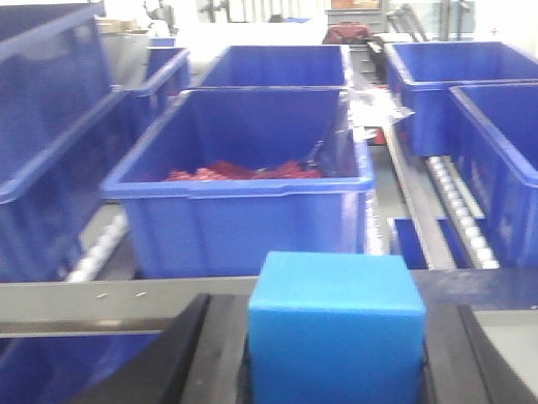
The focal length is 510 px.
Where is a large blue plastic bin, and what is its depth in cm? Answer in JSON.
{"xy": [239, 222], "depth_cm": 68.4}
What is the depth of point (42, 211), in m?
0.74
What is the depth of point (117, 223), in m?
0.94
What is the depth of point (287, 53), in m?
1.46
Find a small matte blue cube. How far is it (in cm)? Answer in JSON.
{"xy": [337, 351], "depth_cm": 9.9}
